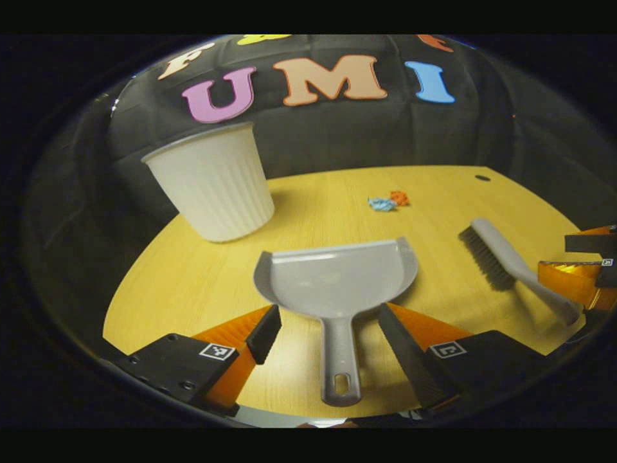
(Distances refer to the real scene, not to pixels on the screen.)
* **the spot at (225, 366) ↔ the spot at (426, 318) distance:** 11.9 centimeters
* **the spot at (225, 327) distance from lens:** 10.9 centimeters
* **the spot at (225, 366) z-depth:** 6.6 centimeters
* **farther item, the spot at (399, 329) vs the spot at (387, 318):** The spot at (387, 318)
